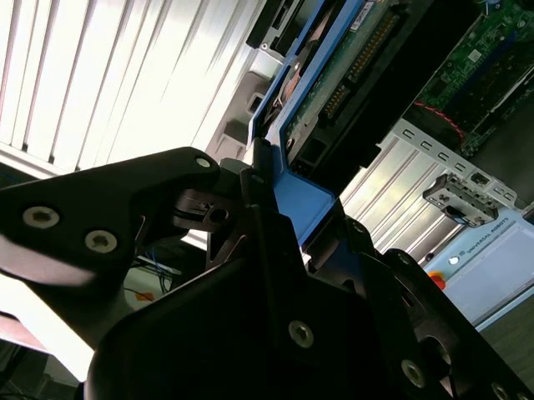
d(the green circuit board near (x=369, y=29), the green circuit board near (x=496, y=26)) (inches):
15
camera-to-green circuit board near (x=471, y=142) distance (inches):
18
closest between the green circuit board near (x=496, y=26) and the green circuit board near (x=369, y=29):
green circuit board near (x=369, y=29)
